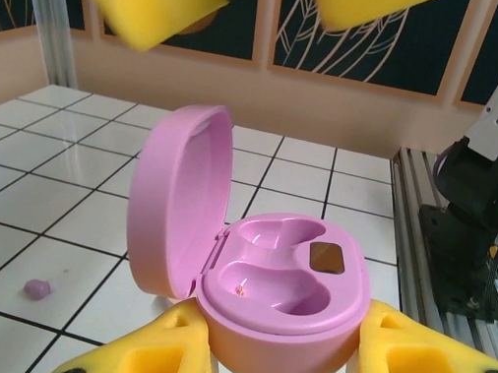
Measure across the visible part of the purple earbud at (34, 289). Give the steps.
True size ≈ 2.2 cm
Opposite edges: (26, 294), (49, 282)
Size in pixels = √((49 - 26)² + (294 - 282)²) = 26 px
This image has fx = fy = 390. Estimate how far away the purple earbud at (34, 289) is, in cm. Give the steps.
Distance from the camera = focal length · true size / size in pixels = 390 · 2.2 / 26 = 33.0 cm
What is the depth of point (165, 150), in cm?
7.1
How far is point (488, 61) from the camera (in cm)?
66.0
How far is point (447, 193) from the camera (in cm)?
43.9
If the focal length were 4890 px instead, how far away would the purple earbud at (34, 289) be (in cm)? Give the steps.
Distance from the camera = focal length · true size / size in pixels = 4890 · 2.2 / 26 = 413.8 cm
